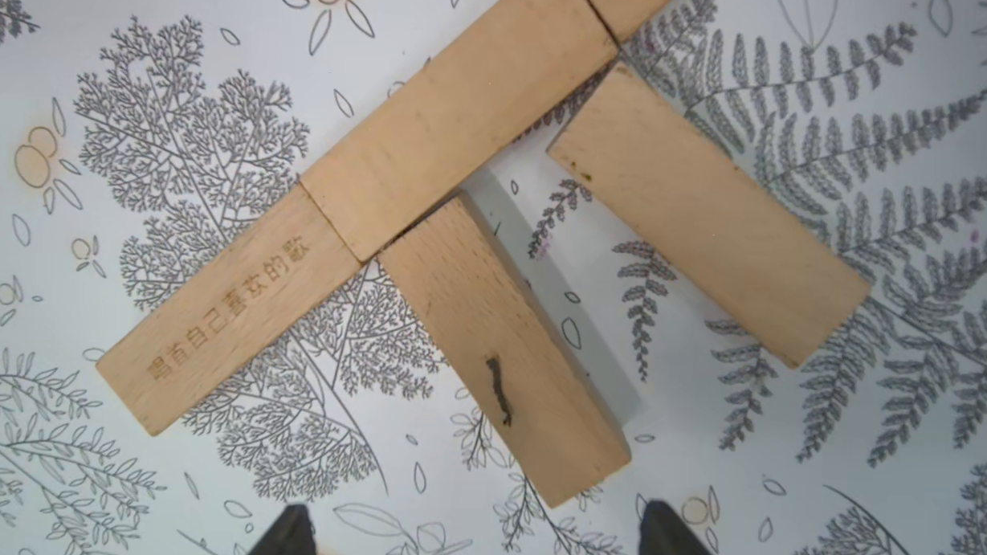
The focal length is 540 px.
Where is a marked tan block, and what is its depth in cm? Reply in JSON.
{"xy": [646, 162], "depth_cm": 12.0}
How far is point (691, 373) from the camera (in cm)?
14.3
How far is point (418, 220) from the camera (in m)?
0.131
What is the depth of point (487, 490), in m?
0.154
